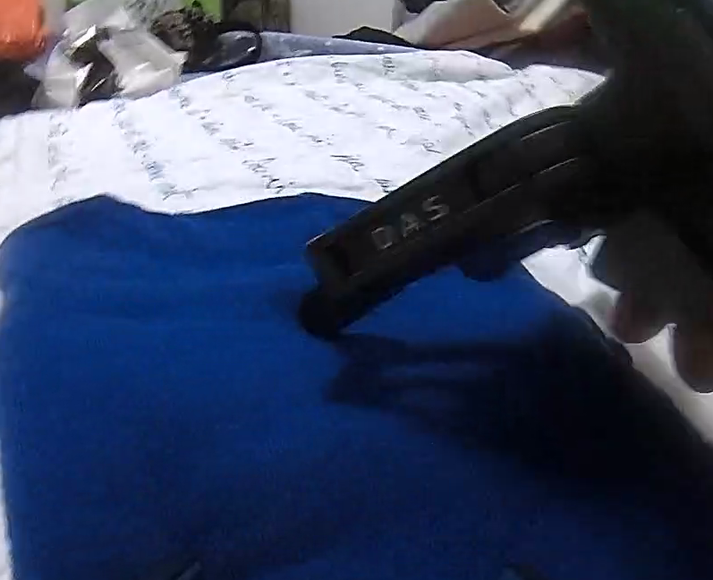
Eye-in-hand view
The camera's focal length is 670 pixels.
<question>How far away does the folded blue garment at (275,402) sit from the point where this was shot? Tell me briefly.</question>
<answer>Roughly 16.7 centimeters.</answer>
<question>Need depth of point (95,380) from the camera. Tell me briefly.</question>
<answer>Roughly 16.3 centimeters.</answer>
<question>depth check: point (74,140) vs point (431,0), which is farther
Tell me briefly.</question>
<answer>The more distant is point (431,0).</answer>
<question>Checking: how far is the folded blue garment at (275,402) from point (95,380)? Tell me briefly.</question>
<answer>Approximately 4.8 centimeters.</answer>
